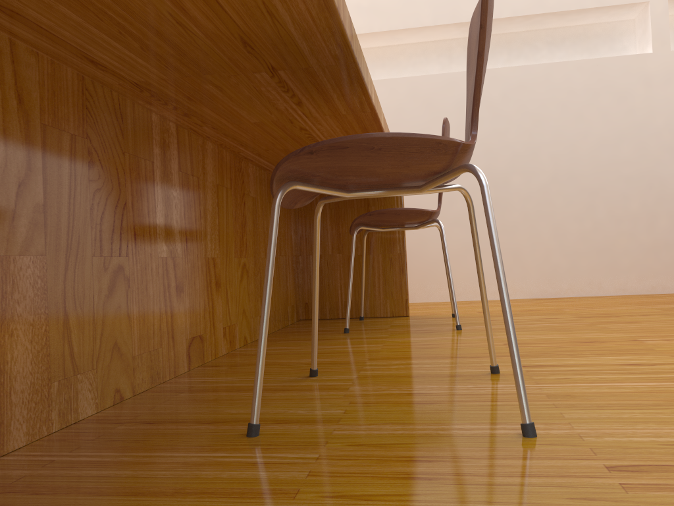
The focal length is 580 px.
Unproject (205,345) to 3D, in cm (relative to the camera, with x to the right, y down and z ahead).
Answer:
(-32, 23, 142)

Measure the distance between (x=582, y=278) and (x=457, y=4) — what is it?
61.9 inches

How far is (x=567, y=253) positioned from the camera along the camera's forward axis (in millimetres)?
2984

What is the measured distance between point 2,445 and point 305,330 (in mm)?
1325

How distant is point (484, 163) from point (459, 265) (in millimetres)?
550

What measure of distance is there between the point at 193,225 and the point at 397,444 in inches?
33.1

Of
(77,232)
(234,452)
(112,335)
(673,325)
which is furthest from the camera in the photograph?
(673,325)

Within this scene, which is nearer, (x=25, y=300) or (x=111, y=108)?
(x=25, y=300)

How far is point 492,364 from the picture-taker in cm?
113

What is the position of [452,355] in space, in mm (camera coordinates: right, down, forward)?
(269, 239, 1361)

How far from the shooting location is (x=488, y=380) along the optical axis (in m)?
1.07

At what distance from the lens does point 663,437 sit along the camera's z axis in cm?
70

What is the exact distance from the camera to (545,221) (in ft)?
9.85

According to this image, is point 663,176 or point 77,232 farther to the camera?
point 663,176

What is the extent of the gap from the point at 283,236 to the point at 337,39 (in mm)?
1395

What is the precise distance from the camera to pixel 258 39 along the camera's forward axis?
0.85m

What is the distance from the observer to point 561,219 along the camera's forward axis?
9.81ft

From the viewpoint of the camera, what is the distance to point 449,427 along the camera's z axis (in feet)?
2.57

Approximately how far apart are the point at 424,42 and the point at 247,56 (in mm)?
2649

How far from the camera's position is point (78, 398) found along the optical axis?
2.99 feet

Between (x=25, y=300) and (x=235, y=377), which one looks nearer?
(x=25, y=300)

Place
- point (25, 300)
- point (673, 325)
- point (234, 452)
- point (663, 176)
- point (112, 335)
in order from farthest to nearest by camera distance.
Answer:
point (663, 176), point (673, 325), point (112, 335), point (25, 300), point (234, 452)

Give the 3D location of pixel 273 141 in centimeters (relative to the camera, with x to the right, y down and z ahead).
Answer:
(-17, -29, 154)
